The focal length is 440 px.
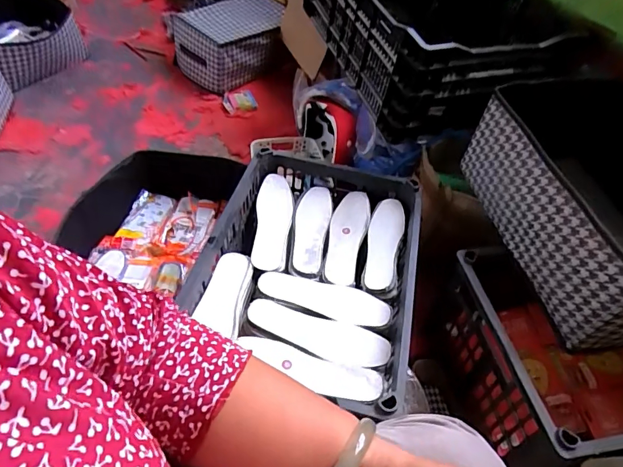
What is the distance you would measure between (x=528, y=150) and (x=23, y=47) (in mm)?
1603

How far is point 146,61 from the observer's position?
1763 millimetres

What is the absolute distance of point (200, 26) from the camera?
1562 mm

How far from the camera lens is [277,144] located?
125.3 centimetres

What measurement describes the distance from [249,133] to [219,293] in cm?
73.5

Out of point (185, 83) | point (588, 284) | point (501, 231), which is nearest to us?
point (588, 284)

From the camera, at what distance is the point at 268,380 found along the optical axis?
1.060 ft

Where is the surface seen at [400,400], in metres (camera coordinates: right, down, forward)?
(0.118, 0.222, 0.577)

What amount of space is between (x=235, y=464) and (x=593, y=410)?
797mm

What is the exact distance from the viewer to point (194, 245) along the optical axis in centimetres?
101.0

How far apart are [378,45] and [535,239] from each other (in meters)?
0.527

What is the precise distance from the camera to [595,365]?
835mm

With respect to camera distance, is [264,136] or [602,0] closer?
[602,0]

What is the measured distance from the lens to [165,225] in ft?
3.388

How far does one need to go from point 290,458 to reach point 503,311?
75.6cm

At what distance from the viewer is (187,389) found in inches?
11.85

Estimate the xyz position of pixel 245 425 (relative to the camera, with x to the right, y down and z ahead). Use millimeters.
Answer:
(-45, 131, 297)

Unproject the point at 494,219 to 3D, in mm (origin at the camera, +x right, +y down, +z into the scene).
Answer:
(331, -25, 788)

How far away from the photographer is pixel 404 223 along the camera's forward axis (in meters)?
0.848

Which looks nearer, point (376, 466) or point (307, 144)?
point (376, 466)

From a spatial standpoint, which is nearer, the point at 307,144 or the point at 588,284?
the point at 588,284

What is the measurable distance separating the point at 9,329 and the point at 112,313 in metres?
0.092

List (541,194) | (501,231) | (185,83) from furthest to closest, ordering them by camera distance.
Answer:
1. (185,83)
2. (501,231)
3. (541,194)
